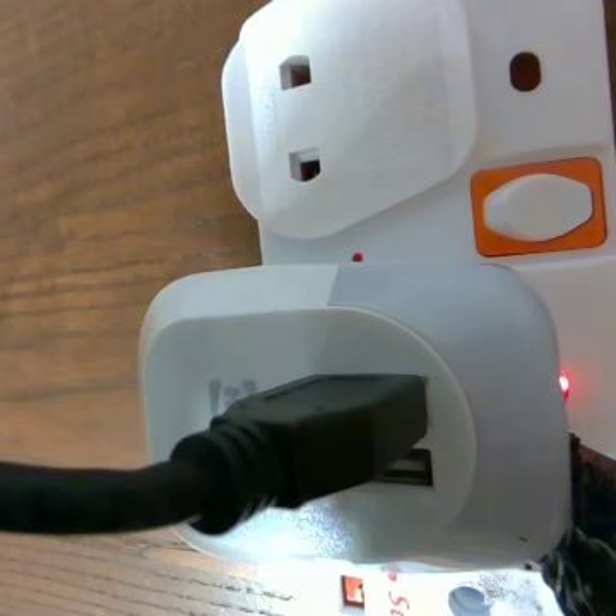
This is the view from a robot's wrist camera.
Is the gripper lined up with the white adapter at (254, 327) to within 20 mm?
no
